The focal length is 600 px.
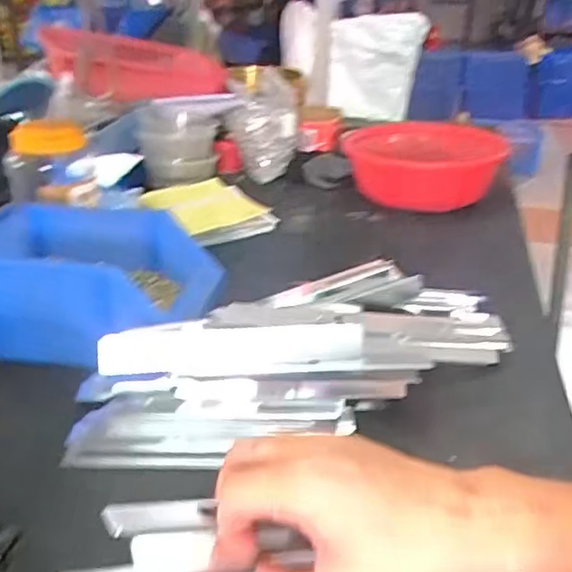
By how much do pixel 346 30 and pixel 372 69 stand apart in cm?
12.3

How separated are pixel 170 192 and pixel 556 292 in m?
0.716

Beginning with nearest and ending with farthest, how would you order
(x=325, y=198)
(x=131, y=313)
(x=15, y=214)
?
1. (x=131, y=313)
2. (x=15, y=214)
3. (x=325, y=198)

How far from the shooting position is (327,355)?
19.61 inches

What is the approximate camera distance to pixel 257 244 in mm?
877

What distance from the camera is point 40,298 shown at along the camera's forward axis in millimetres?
556

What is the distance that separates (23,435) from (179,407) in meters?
0.141

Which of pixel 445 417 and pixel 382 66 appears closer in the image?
pixel 445 417

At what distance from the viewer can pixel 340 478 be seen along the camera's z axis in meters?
0.282

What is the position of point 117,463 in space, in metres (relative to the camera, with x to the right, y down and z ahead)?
(-0.130, 0.137, 0.467)

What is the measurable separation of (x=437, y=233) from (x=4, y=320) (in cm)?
64.2

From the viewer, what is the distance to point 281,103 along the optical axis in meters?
1.104

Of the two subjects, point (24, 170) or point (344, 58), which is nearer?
point (24, 170)

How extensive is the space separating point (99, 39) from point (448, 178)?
736mm

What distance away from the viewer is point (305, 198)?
3.305ft

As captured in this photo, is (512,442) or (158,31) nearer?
(512,442)

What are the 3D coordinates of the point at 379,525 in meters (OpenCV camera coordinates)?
(0.042, 0.108, 0.272)

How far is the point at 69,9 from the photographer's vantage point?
1427 millimetres

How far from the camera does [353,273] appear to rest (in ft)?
2.016

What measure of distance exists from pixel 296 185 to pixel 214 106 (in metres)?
0.193

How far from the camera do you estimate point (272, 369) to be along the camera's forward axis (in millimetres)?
492

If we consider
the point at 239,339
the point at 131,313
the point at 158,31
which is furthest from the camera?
the point at 158,31

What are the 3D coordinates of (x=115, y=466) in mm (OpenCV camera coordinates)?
(-131, 139, 467)
